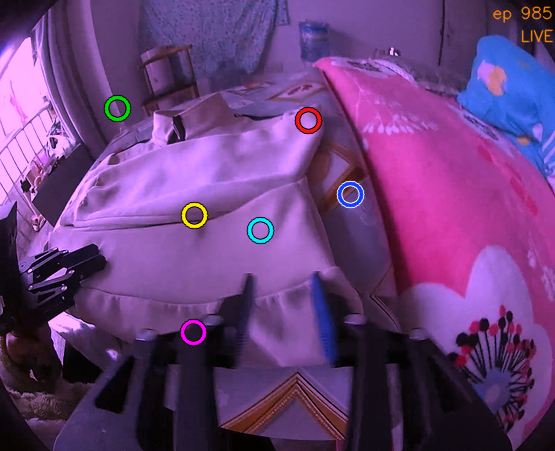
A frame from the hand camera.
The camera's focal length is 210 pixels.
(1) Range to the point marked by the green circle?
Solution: 43.4 inches
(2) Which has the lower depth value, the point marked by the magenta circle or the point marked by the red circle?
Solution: The point marked by the magenta circle
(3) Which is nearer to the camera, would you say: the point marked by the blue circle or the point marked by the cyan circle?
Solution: The point marked by the cyan circle
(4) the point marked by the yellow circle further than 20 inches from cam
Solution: Nope
